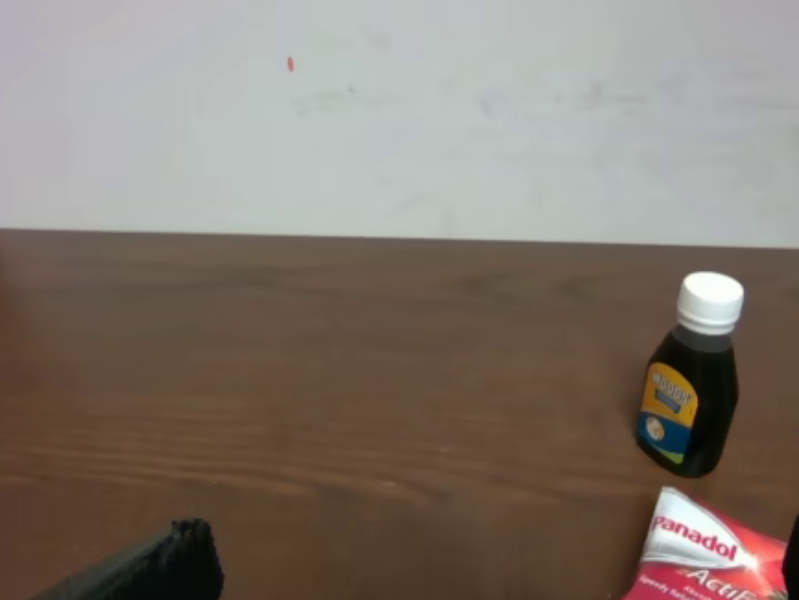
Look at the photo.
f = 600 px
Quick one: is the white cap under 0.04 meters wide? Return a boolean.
True
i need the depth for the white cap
0.287 meters.
